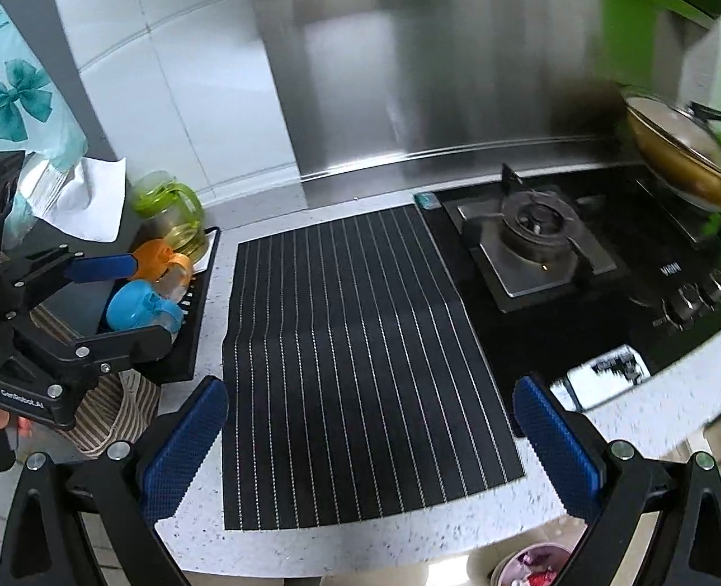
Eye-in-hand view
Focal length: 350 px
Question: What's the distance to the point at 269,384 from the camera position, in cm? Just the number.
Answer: 37.7

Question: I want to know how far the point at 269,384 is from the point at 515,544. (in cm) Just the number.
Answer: 31.5

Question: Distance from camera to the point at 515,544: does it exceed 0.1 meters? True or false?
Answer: True

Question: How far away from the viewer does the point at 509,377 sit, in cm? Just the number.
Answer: 33.1

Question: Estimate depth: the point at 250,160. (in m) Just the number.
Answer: 0.498

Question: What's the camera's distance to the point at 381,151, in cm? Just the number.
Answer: 52.6

